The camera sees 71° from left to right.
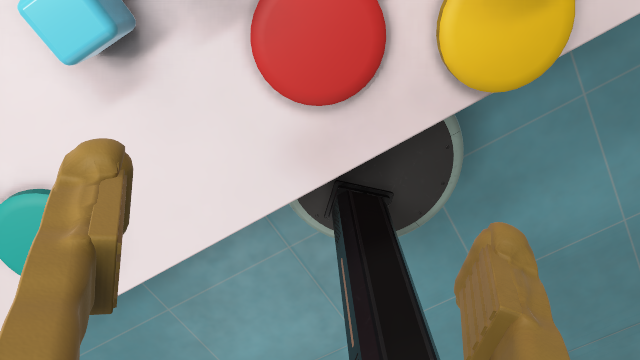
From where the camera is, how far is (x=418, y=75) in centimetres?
25.3

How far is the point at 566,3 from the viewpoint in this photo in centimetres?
23.0

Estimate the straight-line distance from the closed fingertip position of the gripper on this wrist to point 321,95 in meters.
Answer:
0.127

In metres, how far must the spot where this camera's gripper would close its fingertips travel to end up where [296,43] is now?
0.130

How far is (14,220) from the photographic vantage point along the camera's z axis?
10.80 inches

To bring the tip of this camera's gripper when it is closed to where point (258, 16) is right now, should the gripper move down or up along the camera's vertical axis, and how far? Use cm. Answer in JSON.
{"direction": "up", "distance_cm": 9.6}

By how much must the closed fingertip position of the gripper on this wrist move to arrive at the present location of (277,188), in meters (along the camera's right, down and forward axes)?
(-0.023, -0.008, 0.146)

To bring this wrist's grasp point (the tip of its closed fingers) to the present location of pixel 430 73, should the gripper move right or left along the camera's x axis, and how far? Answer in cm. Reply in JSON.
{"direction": "right", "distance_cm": 6.6}

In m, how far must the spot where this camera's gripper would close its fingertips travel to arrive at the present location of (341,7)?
0.137

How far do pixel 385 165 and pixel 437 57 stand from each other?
2.470 ft

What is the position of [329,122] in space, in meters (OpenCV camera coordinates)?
(0.006, -0.034, 0.263)

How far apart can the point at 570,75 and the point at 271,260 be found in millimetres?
955

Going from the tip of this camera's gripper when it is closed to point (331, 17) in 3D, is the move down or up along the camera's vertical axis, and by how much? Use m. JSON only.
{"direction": "up", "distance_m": 0.096}

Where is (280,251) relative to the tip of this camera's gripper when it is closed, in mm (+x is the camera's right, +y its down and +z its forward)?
(-114, 201, 1197)

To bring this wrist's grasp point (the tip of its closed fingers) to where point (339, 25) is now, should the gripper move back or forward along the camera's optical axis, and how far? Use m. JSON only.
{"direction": "forward", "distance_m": 0.095}

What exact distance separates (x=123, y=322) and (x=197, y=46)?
1.422 meters

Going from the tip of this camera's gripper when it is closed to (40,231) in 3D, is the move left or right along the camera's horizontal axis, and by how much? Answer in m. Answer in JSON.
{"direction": "left", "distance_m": 0.052}

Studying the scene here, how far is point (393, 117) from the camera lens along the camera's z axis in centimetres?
26.3

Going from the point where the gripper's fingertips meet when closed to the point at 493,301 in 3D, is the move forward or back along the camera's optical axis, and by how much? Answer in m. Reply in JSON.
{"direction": "back", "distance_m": 0.028}

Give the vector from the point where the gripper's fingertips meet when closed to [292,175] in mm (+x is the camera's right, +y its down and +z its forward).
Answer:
(-13, -16, 143)
